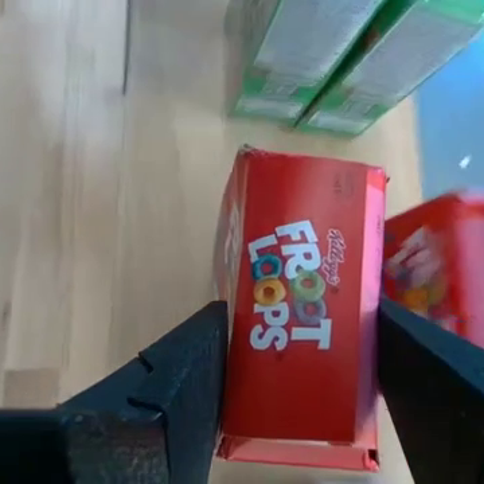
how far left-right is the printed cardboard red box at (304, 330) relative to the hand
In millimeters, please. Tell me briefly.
Probably 2 millimetres to the left.
